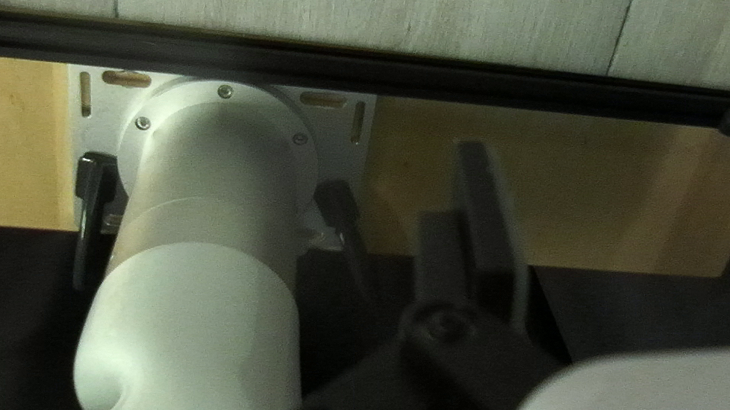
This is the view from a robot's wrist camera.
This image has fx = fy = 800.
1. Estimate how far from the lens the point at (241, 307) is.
33.9 cm
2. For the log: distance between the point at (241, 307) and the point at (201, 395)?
5.4 cm
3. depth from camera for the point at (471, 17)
49.0 cm
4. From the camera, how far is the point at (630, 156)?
55.8 cm
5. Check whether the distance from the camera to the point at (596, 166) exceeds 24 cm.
yes
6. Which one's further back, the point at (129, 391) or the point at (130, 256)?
the point at (130, 256)
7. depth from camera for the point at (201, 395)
29.2 cm
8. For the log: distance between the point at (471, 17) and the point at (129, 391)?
30.3 cm
